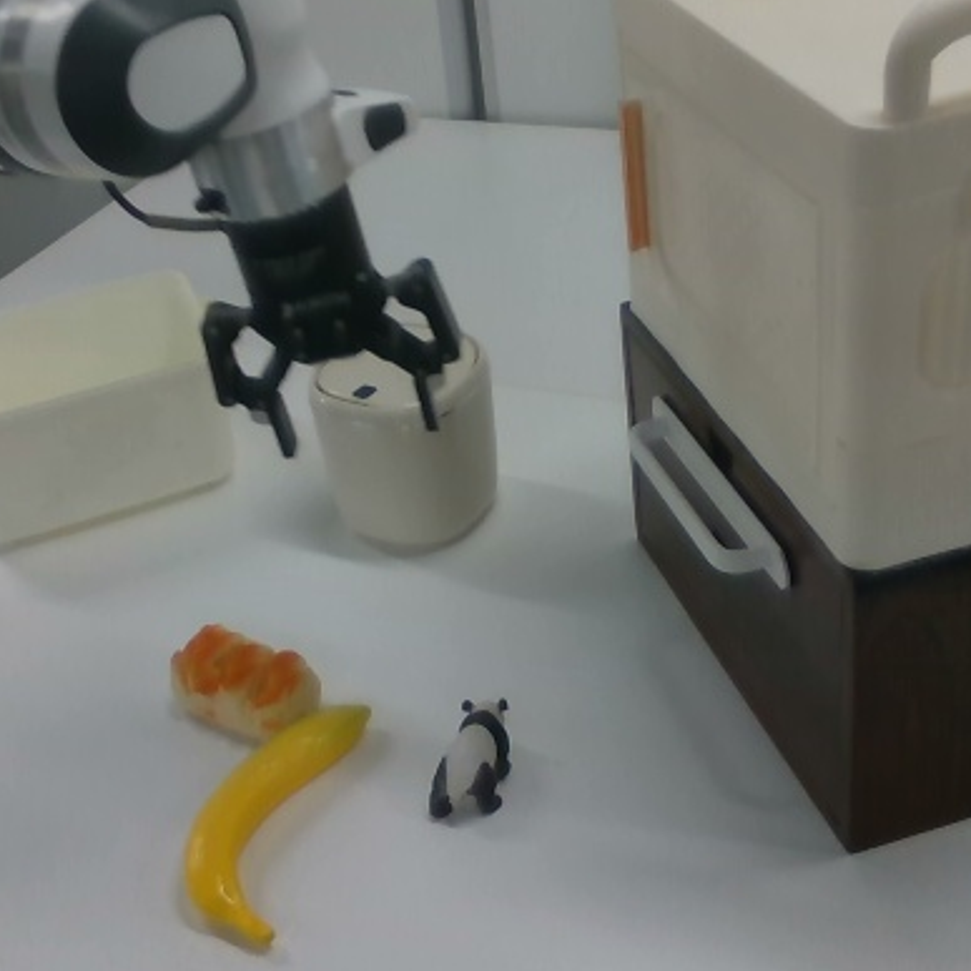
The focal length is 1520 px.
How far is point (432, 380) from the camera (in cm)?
90.8
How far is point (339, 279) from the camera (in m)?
0.850
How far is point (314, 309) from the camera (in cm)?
88.1
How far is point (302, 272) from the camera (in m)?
0.840
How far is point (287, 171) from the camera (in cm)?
80.4
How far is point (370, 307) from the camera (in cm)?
87.9
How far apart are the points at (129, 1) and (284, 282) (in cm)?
18.9
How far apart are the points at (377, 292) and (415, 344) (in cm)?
5.1
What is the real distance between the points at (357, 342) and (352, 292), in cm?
3.0
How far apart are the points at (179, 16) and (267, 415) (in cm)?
28.2
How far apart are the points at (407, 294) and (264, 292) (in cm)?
8.4
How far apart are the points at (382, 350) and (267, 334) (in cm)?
6.8
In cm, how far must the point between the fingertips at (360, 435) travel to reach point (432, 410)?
5.1
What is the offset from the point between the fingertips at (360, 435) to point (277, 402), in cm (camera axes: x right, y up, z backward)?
-5.0, 2.0, 1.3
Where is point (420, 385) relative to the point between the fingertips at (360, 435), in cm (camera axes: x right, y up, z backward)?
3.7, 2.9, 3.4
